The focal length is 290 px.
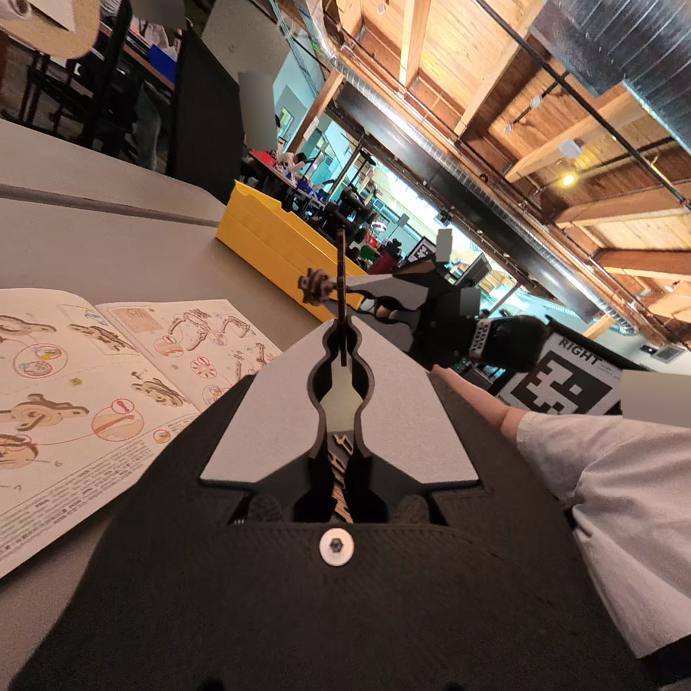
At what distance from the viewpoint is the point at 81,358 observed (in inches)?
6.59

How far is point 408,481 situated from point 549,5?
3047 mm

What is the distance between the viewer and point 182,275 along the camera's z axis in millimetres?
347

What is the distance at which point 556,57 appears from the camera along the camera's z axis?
202.4cm

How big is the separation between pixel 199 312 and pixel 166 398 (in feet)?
0.483

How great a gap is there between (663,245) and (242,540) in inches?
265.22

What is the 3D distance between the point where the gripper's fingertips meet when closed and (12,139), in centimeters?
48.2

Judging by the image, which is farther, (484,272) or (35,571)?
(484,272)

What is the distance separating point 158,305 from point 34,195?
0.564ft

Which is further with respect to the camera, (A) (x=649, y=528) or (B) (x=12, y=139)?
(B) (x=12, y=139)

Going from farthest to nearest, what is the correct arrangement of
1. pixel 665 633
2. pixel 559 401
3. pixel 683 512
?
1. pixel 559 401
2. pixel 683 512
3. pixel 665 633

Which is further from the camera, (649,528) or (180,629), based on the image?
(649,528)

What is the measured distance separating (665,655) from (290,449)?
1.058 ft

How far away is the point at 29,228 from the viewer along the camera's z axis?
0.801ft

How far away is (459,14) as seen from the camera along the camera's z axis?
3507 mm

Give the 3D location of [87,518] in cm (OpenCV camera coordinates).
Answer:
(-11.6, 7.8, 13.1)

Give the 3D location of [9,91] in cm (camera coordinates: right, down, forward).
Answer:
(-247.7, -187.4, 214.0)

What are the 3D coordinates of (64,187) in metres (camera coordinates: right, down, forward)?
(-0.317, -0.179, 0.327)

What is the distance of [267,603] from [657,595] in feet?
1.153

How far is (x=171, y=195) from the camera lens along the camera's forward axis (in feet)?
1.788

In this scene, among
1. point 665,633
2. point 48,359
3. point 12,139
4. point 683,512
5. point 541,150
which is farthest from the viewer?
point 541,150

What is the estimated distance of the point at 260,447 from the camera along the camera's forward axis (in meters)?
0.072

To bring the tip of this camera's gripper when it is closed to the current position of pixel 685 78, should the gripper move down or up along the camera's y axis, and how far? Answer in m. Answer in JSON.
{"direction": "up", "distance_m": 1.521}

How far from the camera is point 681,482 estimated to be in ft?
0.906

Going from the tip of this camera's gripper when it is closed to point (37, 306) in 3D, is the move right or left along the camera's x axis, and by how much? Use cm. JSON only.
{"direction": "left", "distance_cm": 18.3}

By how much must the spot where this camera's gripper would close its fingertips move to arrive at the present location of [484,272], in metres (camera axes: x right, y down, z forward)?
(0.901, -0.454, 1.719)

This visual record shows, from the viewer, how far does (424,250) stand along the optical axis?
10.146ft
